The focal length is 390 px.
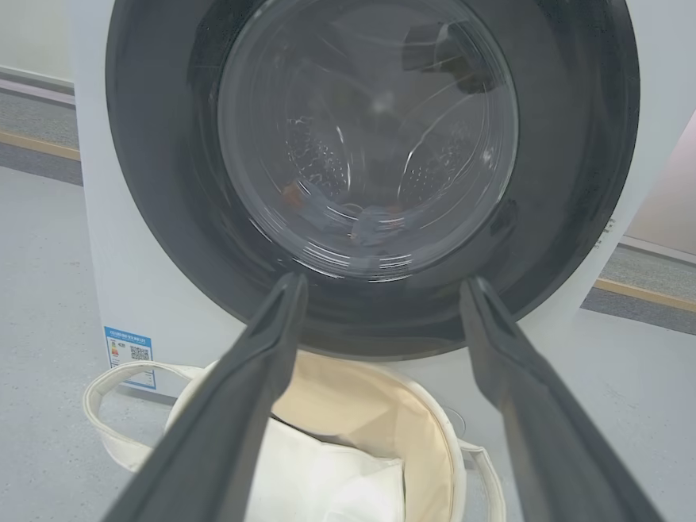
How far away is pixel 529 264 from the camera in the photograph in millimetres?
384

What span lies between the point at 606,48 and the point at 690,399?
0.949m

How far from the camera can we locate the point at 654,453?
69.0cm

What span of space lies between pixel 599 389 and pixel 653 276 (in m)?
0.566

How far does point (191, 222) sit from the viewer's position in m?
0.421

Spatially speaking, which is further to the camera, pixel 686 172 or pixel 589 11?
pixel 686 172

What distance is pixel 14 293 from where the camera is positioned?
0.839 meters

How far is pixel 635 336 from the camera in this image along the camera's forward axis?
1000 mm

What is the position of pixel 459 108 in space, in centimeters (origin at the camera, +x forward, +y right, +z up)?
(35.5, 10.5, 14.5)

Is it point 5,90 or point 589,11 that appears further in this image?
point 5,90

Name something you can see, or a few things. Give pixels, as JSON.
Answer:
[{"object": "clothes", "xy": [366, 222]}]

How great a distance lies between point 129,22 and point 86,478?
0.565m

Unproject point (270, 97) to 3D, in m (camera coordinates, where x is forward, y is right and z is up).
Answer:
(0.403, -0.079, 0.167)

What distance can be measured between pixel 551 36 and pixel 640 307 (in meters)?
1.197

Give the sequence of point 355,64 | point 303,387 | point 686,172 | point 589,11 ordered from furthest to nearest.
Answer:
point 686,172
point 303,387
point 355,64
point 589,11

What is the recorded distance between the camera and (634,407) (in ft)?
2.568

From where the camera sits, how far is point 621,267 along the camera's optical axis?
3.713 feet

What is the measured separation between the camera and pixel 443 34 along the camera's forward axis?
0.324 metres
